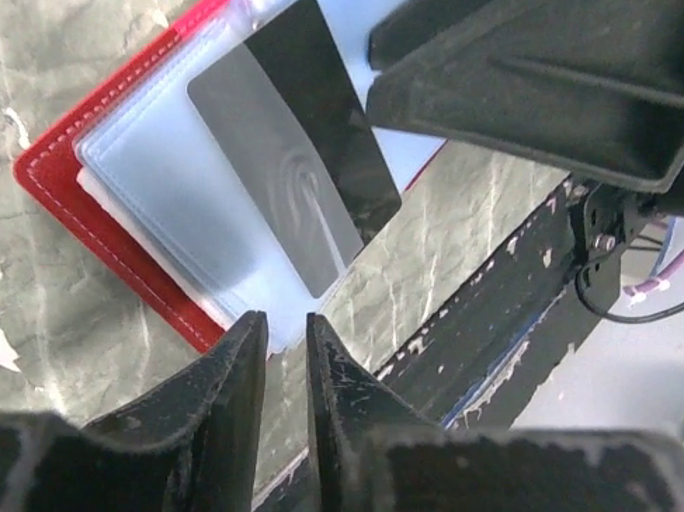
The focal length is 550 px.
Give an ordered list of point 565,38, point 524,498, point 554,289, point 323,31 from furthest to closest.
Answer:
point 554,289
point 323,31
point 565,38
point 524,498

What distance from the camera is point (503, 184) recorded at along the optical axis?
0.279 metres

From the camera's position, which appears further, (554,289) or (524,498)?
(554,289)

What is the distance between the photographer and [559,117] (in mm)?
152

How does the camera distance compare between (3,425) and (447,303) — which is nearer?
(3,425)

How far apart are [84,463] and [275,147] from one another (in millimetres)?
144

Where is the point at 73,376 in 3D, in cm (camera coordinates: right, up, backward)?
(-7.7, -3.5, -15.2)

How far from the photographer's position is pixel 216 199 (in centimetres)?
15.8

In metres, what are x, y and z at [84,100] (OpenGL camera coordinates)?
(-0.067, 0.041, -0.139)

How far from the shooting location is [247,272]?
0.562ft

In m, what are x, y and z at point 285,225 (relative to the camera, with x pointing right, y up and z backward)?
(-0.018, 0.010, -0.177)

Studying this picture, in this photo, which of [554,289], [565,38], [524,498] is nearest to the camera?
[524,498]

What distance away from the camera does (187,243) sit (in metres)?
0.155

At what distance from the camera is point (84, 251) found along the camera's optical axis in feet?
0.483

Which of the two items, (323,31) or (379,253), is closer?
(323,31)

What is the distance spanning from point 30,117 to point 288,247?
0.273 ft

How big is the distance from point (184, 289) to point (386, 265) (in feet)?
0.323

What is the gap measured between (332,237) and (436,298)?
0.289ft

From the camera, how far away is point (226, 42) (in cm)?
15.4

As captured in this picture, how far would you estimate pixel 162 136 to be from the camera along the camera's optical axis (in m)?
0.144

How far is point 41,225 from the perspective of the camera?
0.138m

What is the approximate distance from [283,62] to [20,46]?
0.234 feet
